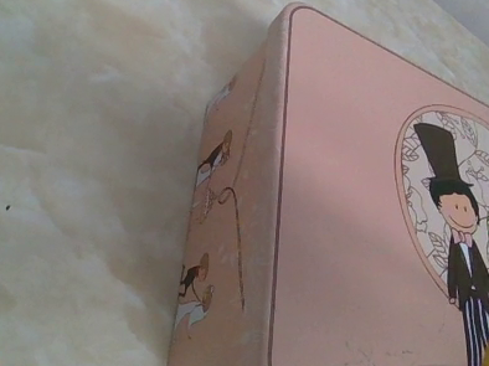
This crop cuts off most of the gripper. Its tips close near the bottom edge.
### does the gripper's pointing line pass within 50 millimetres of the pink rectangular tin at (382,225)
no

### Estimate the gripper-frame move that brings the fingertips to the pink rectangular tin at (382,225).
57 millimetres right, 30 millimetres down, 98 millimetres forward

